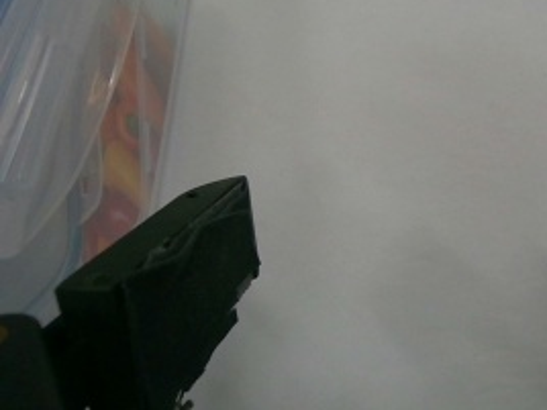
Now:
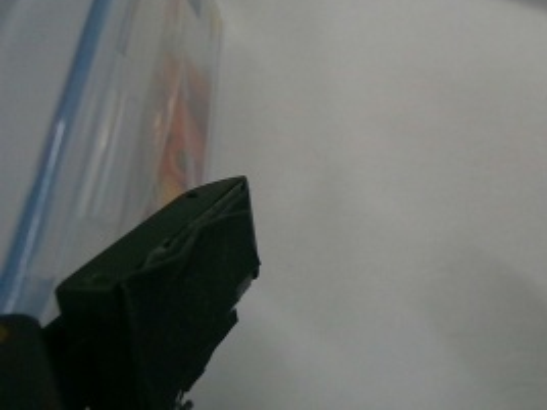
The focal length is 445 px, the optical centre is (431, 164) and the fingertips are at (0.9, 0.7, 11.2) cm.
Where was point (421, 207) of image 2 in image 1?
[403, 189]
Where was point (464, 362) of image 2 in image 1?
[442, 360]
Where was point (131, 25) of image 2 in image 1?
out of view
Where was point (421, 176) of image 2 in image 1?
[404, 156]
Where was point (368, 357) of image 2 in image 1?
[339, 353]
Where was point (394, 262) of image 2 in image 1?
[372, 250]
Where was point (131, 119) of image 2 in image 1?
[61, 71]
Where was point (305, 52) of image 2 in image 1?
[284, 14]
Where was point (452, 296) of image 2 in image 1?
[433, 289]
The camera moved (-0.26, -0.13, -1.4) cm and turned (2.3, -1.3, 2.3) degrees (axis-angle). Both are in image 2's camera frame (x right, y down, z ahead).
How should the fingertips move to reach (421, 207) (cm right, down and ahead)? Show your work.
Match in image 1: (403, 189)
Lens distortion: small
With the camera's turn undone = (403, 189) rotated by (-2.3, 1.3, -2.3) degrees = (414, 208)
Disparity in x = 414 − 421 = -7 px, too small to triangulate
Estimated depth ≈ 15.9 cm
Right of the camera = (x − centre x) × depth ÷ focal length = (421 − 431) × 15.9 ÷ 445 = -0.4 cm
Down from the camera = (y − centre y) × depth ÷ focal length = (207 − 164) × 15.9 ÷ 445 = 1.5 cm
From the fingertips = (right, down, depth) − fingertips = (-0.4, 1.5, 15.9) − (0.9, 0.7, 11.2) = (-1.3, 0.8, 4.7) cm
Between the fingers? no
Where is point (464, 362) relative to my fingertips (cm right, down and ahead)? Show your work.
Match in image 1: (442, 360)
Lens distortion: small
With the camera's turn undone = (442, 360) rotated by (-2.3, 1.3, -2.3) degrees = (461, 381)
Disparity in y = 381 − 362 = 19 px
Pixels from centre = 381 − 164 = 217 px
Depth = (focal length × move down − pixels from centre × move ahead) ÷ disparity = (445 × (-0.13) − 217 × (-1.4)) ÷ 19 = (-57.85 − (-303.8)) ÷ 19 = 245.95 ÷ 19 = 12.9 cm
Right of the camera = (x − centre x) × depth ÷ focal length = (464 − 431) × 12.9 ÷ 445 = 1.0 cm
Down from the camera = (y − centre y) × depth ÷ focal length = (362 − 164) × 12.9 ÷ 445 = 5.7 cm
From the fingertips = (right, down, depth) − fingertips = (1.0, 5.7, 12.9) − (0.9, 0.7, 11.2) = (0.1, 5.0, 1.7) cm
Between the fingers? no
